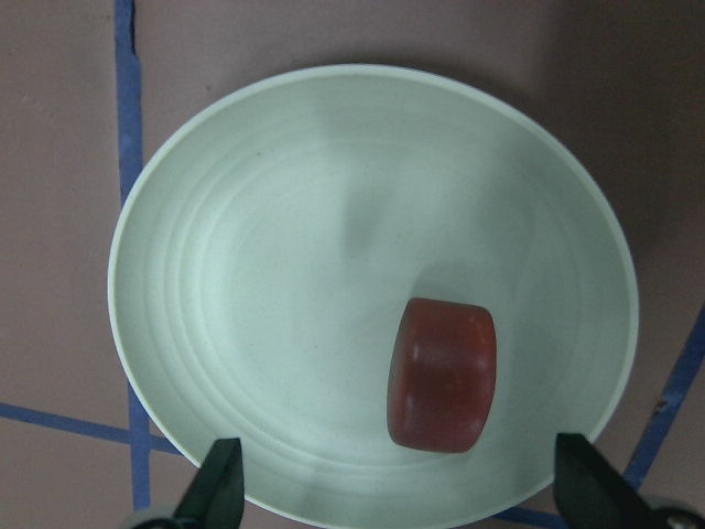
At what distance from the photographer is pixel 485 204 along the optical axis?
0.623 feet

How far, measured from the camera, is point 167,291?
8.45 inches

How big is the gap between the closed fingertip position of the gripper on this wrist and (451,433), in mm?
34

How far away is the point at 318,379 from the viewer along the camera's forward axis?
0.23m

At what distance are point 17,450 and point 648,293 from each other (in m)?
0.32

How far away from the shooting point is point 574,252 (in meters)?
0.19

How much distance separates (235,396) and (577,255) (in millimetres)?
158

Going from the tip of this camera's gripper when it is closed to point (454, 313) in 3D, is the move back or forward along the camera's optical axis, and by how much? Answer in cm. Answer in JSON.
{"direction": "forward", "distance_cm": 2.7}

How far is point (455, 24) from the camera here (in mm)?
173

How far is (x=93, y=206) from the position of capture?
0.708ft

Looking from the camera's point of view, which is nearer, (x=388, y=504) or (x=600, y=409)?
(x=600, y=409)

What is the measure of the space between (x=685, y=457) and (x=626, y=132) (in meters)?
0.15

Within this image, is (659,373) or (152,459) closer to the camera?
(659,373)

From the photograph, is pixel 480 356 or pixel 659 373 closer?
pixel 480 356

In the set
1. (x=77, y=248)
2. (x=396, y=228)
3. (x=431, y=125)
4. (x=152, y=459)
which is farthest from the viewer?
(x=152, y=459)

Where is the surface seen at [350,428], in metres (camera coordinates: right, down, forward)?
(-0.002, 0.075, 0.238)

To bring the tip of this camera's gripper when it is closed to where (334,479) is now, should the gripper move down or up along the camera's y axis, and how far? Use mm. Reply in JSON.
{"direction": "down", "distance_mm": 44}

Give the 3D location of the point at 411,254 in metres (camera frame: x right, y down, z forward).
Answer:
(0.022, -0.005, 0.202)

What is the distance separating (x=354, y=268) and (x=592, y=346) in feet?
0.32

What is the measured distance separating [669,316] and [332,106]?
0.511 ft

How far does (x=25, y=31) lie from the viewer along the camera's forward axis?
0.624 feet

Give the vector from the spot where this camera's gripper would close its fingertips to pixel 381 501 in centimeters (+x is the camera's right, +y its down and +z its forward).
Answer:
(0.0, 5.2, 7.7)

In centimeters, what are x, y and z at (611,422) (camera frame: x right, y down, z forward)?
(11.4, 6.9, 22.7)

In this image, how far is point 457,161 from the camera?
18.3 cm

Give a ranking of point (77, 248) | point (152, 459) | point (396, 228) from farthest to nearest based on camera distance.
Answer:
point (152, 459) > point (77, 248) > point (396, 228)

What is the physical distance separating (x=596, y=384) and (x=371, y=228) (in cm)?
10.5

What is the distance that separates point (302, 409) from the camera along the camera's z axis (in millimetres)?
237
